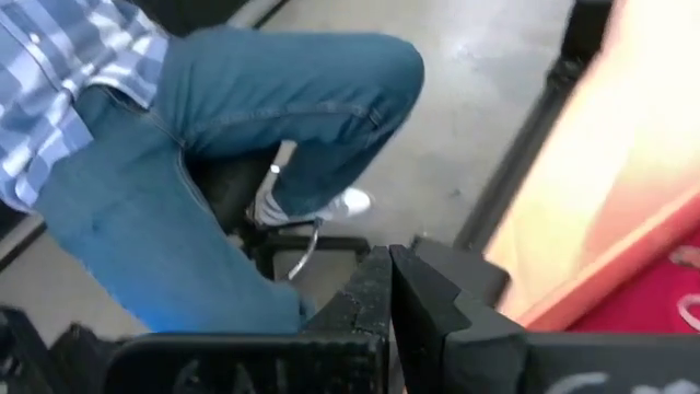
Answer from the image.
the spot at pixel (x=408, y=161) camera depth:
45.1 inches.
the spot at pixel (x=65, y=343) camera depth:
9.6 inches.
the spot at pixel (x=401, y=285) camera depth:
3.3 inches.
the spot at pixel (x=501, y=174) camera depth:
9.3 inches.
